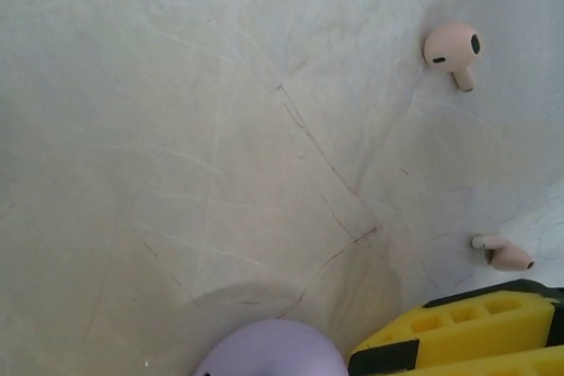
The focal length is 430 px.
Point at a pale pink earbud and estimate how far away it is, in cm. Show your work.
Location: (453, 47)
Endpoints: (443, 71), (474, 31)
Apparent span = sqrt((474 - 443)**2 + (71 - 31)**2) = 51 px
Actual span ~ 1.5 cm
Depth = focal length * actual span / apparent span = 430 * 1.5 / 51 = 12.6 cm
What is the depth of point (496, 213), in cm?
19.1
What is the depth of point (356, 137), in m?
0.128
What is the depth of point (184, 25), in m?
0.091
